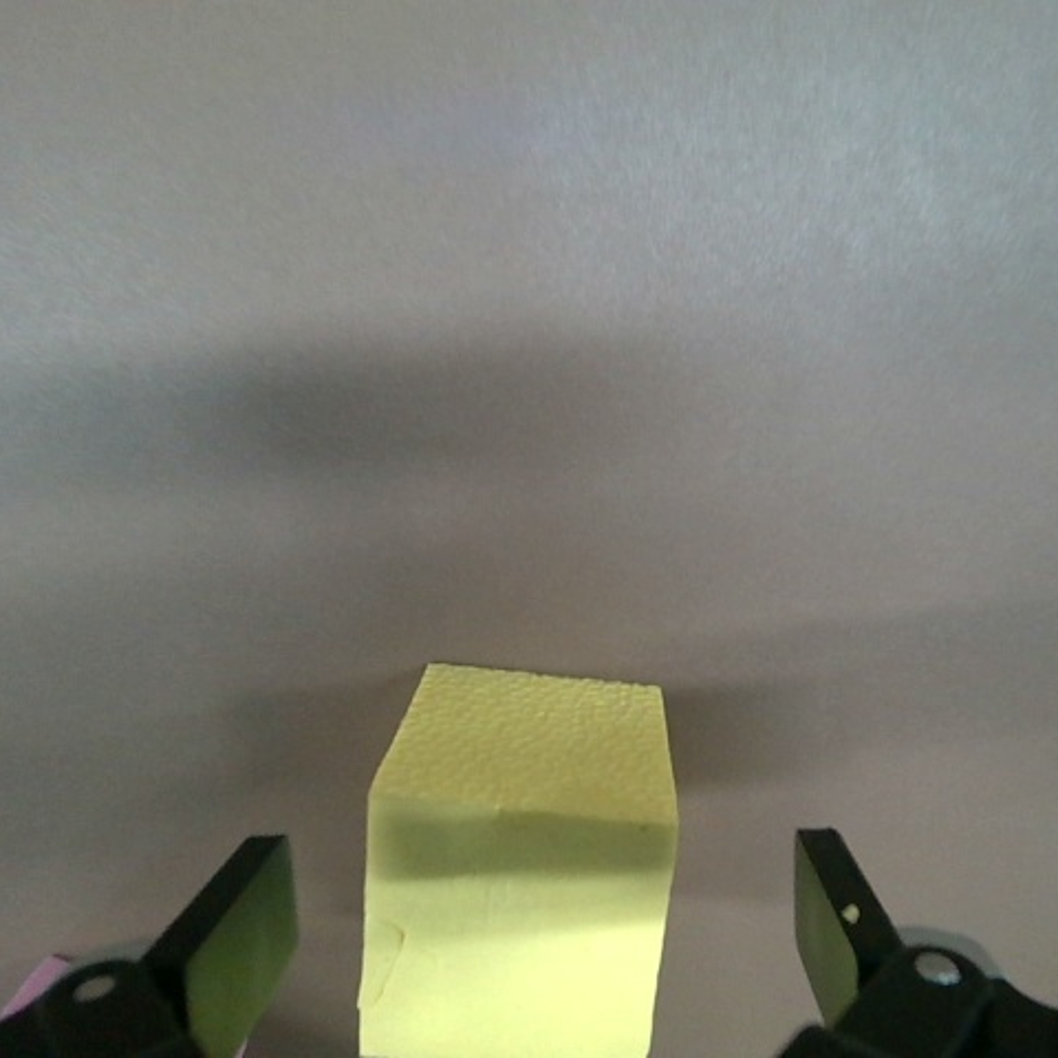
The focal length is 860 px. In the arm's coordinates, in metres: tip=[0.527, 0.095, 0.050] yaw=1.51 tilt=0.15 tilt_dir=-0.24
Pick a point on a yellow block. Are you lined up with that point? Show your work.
Yellow block: at (521, 805)
Going straight down, the gripper lands at: (547, 837)
Offset right in the image ≈ -0.005 m
Offset up in the image ≈ 0.006 m
Image right, in the arm's axes = (cos(yaw), sin(yaw)) = (cos(1.51), sin(1.51)) = (0.061, 0.998)
Image up, in the arm's axes = (-sin(yaw), cos(yaw)) = (-0.998, 0.061)
Move = offset right × image right + offset up × image up = -0.005 × (0.061, 0.998) + 0.006 × (-0.998, 0.061) = (-0.006, -0.005) m
New position = tip + move = (0.527, 0.095) + (-0.006, -0.005) = (0.521, 0.090) m
Distance to move = √((-0.006)² + (-0.005)²) = 0.008 m
Lined up (within 0.02 m)? 0.008 < 0.02, so yes
